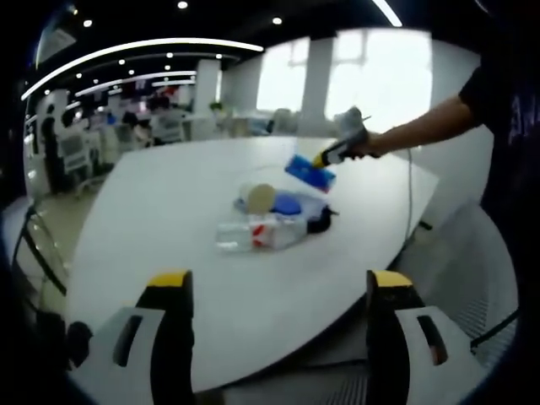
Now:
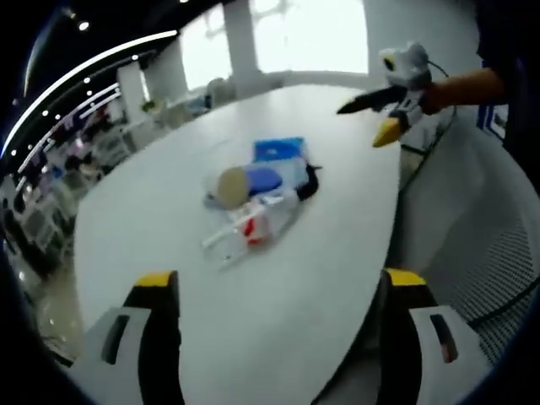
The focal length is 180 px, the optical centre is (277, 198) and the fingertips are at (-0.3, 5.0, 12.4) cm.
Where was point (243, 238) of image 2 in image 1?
[251, 236]
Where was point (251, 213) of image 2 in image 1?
[264, 220]
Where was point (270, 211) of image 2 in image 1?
[280, 226]
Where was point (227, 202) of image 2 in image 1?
[250, 208]
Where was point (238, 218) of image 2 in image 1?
[253, 221]
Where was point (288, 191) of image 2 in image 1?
[301, 219]
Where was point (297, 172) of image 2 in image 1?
[315, 209]
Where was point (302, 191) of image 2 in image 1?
[313, 224]
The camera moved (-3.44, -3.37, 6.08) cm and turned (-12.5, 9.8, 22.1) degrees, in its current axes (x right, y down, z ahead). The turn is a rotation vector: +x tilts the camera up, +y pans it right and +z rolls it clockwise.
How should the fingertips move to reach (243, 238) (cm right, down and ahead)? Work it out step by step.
Match in image 1: (251, 236)
Lens distortion: small
Without the rotation = (251, 236) rotated by (12.5, -9.8, -22.1) degrees = (229, 211)
Shift in y = 211 − 238 = -27 px
Pixels from centre = 211 − 198 = 13 px
Depth = (focal length × move down − pixels from centre × move ahead) / shift = (180 × (-3.37) − 13 × 6.08) / (-27) = (-606.6 − 79.04) / (-27) = -685.64 / (-27) = 25.4 cm
Right of the camera ≈ -4.9 cm
Down from the camera ≈ 5.8 cm
Offset = (right, down, depth) − fingertips = (-4.9, 5.8, 25.4) − (-0.3, 5.0, 12.4) = (-4.6, 0.8, 13.0) cm
Is that point where the fingertips would close? no
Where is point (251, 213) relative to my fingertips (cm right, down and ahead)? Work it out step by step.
Match in image 1: (264, 220)
Lens distortion: small
Without the rotation = (264, 220) rotated by (12.5, -9.8, -22.1) degrees = (235, 191)
Shift in y = 191 − 213 = -22 px
Pixels from centre = 191 − 198 = -7 px
Depth = (focal length × move down − pixels from centre × move ahead) / shift = (180 × (-3.37) − (-7) × 6.08) / (-22) = (-606.6 − (-42.56)) / (-22) = -564.04 / (-22) = 25.6 cm
Right of the camera ≈ -3.8 cm
Down from the camera ≈ 2.0 cm
Offset = (right, down, depth) − fingertips = (-3.8, 2.0, 25.6) − (-0.3, 5.0, 12.4) = (-3.5, -3.0, 13.2) cm
Is that point where the fingertips would close? no
